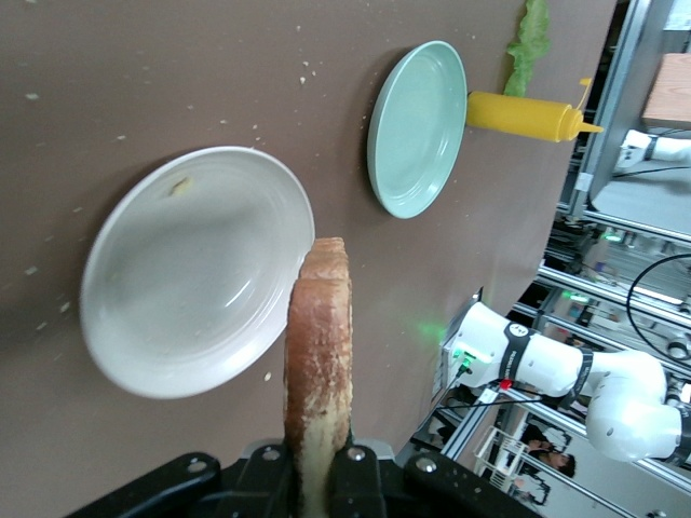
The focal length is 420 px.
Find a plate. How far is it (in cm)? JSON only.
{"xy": [198, 254], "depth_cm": 30.7}
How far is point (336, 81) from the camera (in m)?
0.38
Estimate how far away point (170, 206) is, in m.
0.28
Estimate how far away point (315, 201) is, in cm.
41.6
